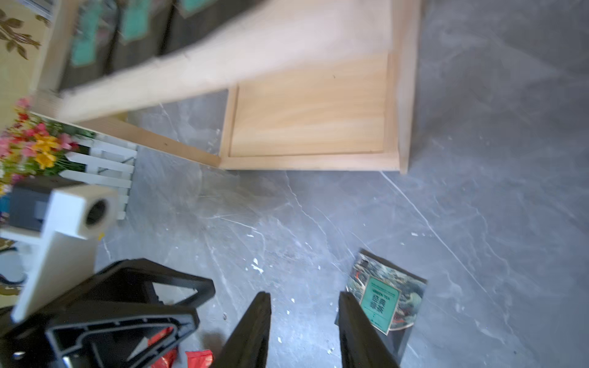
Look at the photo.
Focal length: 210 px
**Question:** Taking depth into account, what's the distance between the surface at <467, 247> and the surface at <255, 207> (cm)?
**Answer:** 29 centimetres

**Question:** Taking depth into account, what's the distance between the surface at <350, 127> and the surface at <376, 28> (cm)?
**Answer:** 21 centimetres

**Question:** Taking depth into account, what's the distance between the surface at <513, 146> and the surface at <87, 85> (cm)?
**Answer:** 43 centimetres

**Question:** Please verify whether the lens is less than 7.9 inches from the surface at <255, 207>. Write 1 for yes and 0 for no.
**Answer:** 0

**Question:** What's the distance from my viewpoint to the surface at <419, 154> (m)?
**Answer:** 0.26 metres

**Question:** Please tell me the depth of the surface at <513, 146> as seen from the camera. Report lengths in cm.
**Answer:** 23 centimetres

